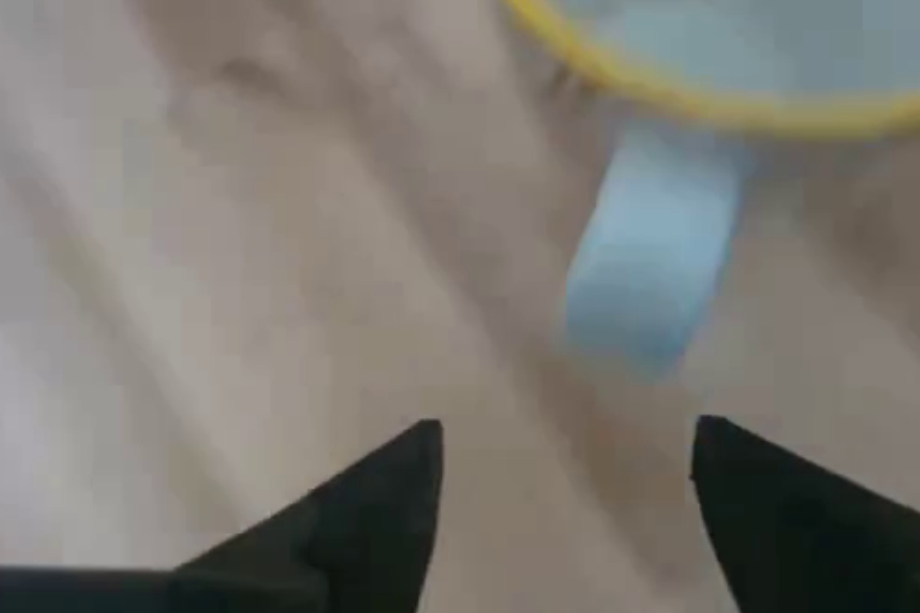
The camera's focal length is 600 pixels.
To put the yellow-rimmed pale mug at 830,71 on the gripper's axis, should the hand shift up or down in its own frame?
Up

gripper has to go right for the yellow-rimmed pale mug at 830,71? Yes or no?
Yes

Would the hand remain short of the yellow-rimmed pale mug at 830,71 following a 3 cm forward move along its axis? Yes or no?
Yes

